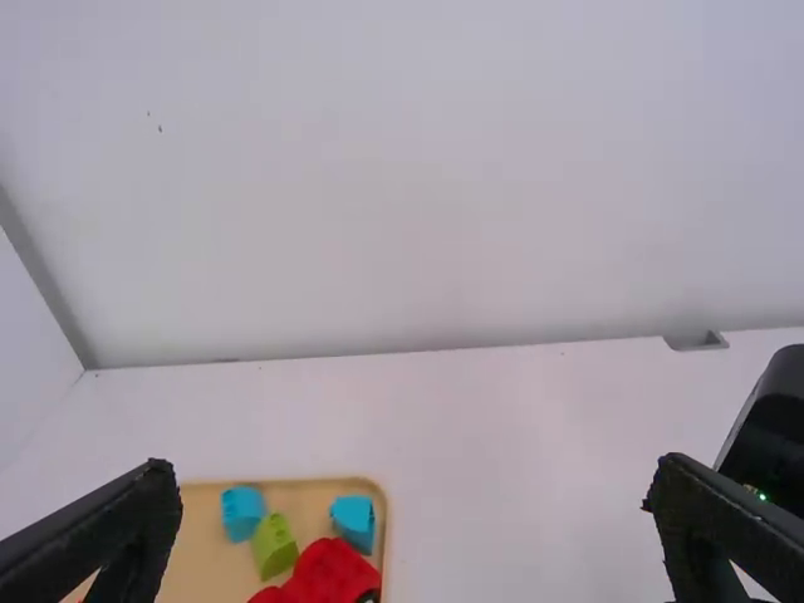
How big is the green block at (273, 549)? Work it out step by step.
Actual size: about 4.1 cm
Endpoints: (261, 521), (283, 572)
Size in the image = sqrt((283 - 261)^2 + (572 - 521)^2) = 56 px
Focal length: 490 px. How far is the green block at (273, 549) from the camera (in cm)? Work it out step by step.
Depth = focal length * actual size / size in the image = 490 * 4.1 / 56 = 35.9 cm
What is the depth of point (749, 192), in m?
0.519
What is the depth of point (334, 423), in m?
0.505
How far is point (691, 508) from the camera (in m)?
0.081
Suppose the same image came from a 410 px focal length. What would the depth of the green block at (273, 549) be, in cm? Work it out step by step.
Depth = focal length * actual size / size in the image = 410 * 4.1 / 56 = 30.0 cm
